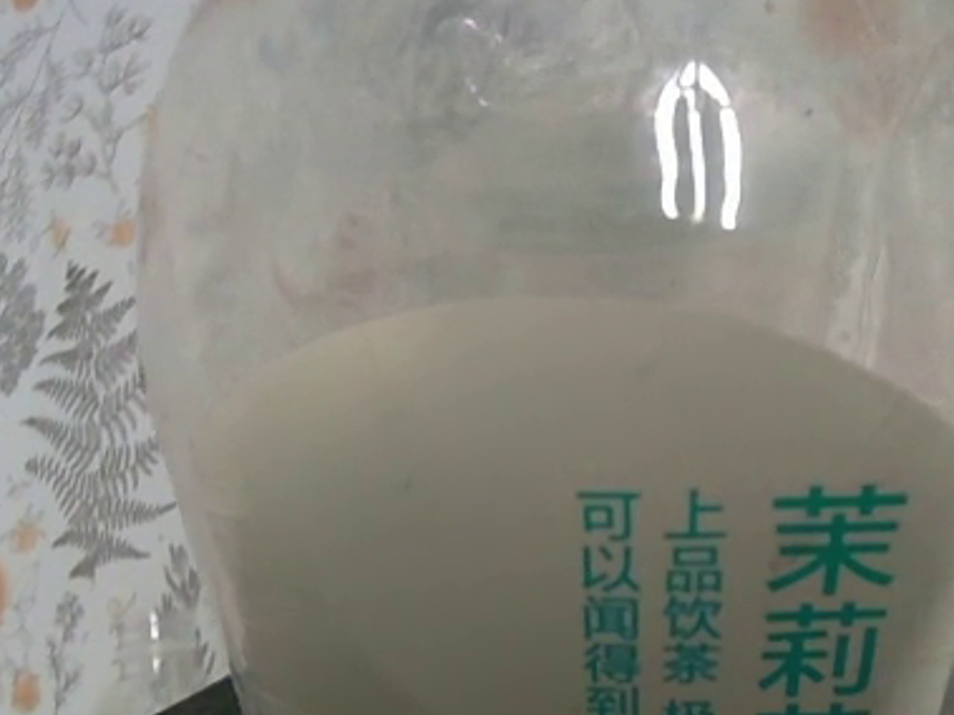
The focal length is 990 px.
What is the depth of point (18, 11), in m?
0.527
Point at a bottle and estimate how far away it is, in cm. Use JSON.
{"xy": [723, 625], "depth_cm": 6.0}
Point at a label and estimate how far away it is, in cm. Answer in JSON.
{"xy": [605, 587], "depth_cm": 5.9}
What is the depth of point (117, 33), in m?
0.498
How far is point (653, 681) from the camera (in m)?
0.062
